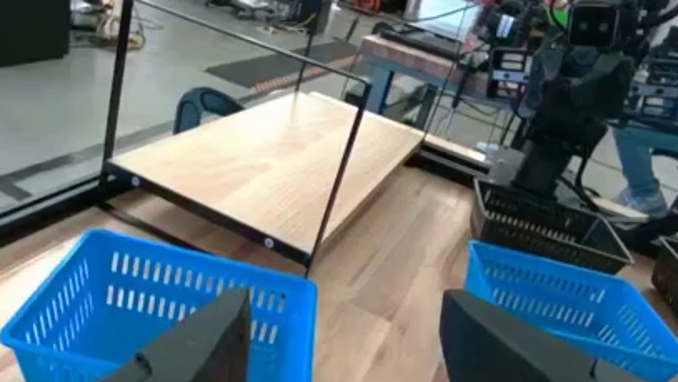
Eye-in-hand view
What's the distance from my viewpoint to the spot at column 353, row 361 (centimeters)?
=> 38.1
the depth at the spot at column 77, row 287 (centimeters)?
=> 31.9
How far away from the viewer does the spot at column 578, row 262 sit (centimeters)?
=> 60.4
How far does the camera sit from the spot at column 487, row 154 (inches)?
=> 34.7
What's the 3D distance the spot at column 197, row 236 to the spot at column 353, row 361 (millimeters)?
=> 177
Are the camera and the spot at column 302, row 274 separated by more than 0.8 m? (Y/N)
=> N
